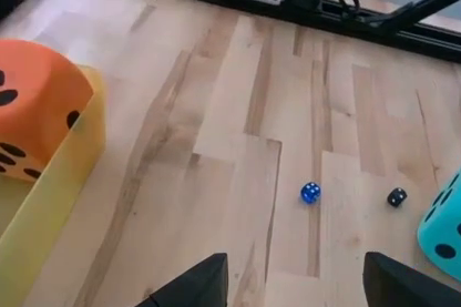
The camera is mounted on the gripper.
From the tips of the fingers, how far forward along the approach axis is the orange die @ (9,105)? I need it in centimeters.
roughly 14.3 centimeters

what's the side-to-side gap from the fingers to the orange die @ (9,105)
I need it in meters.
0.179 meters left

